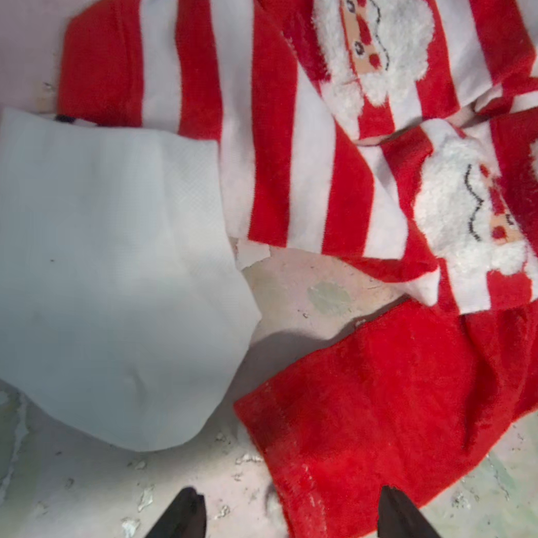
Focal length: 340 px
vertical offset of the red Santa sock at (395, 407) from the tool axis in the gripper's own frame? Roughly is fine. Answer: Down: 2 cm
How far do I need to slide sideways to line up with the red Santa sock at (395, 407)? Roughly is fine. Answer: Right: 4 cm
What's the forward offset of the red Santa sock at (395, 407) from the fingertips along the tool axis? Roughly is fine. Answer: Around 5 cm
